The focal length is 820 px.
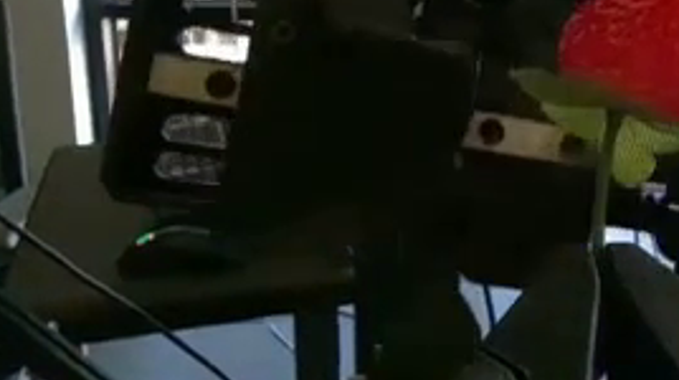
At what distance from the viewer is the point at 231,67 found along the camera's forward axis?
187 mm

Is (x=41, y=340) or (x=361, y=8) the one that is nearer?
(x=361, y=8)

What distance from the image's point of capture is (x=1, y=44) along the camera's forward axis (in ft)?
5.526

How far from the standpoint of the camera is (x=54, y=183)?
123.7cm

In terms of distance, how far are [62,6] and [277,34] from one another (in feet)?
11.336

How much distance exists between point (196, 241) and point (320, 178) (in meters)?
0.800

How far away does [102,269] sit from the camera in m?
0.954

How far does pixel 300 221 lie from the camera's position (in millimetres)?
173

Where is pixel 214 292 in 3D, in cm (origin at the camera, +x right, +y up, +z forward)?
(-12.2, -10.4, 90.4)

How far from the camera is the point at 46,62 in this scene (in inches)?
135.73

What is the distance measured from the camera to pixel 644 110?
0.099 meters

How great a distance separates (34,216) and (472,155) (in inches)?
39.80

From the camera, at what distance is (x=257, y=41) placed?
0.168 m

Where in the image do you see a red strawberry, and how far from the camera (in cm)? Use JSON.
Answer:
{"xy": [654, 31], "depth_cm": 9.5}

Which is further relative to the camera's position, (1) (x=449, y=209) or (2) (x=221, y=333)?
(2) (x=221, y=333)

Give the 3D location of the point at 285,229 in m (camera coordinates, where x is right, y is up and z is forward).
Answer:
(-0.010, -0.008, 0.175)

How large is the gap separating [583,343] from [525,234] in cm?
12.9

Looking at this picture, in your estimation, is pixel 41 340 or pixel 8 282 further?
pixel 8 282
